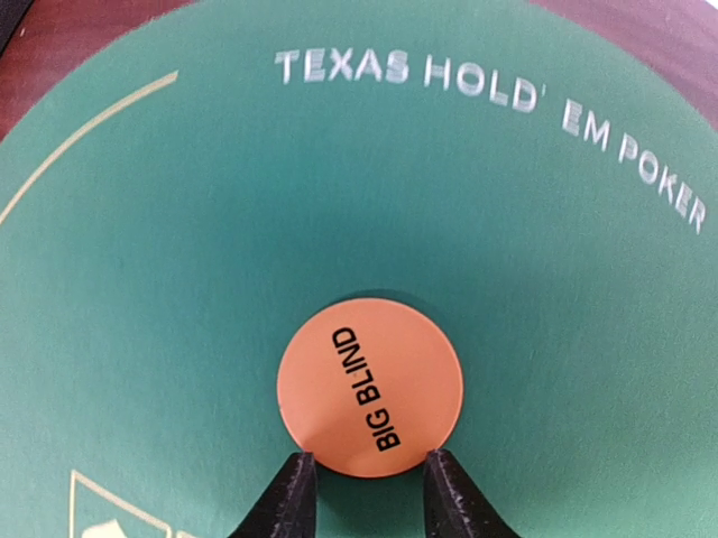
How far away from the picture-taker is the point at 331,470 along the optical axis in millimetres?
94

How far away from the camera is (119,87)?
0.364 feet

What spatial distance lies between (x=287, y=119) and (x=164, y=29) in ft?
0.24

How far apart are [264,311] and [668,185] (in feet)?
0.47

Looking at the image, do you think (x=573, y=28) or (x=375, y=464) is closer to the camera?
(x=375, y=464)

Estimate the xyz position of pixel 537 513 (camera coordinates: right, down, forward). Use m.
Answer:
(0.054, 0.077, 0.093)

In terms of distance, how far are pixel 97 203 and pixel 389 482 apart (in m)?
0.13

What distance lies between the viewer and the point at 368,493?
0.309ft

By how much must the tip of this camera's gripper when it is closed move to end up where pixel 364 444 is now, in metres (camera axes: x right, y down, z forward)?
(-0.002, -0.009, -0.002)

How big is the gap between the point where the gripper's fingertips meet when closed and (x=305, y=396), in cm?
2.7

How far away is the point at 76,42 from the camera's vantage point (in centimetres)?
11.7

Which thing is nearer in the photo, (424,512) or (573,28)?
(424,512)

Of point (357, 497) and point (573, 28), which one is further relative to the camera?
point (573, 28)

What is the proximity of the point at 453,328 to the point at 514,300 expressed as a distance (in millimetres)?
19

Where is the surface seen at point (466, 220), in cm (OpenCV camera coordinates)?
(2.8, -1.3, 10.4)

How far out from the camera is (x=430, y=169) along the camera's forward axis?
0.347ft

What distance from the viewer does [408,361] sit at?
3.67 inches

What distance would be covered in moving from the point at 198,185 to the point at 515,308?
0.10 m

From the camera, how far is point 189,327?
100mm

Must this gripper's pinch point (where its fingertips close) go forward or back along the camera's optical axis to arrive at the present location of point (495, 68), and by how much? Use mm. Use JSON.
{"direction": "forward", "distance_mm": 19}

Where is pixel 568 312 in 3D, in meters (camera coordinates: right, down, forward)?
(0.060, 0.013, 0.101)

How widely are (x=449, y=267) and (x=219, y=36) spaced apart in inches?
4.44

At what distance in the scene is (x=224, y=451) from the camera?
3.76 inches

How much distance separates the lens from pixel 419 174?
0.11 meters

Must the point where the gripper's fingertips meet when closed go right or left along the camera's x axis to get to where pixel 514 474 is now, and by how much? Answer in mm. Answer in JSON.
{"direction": "right", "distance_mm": 42}
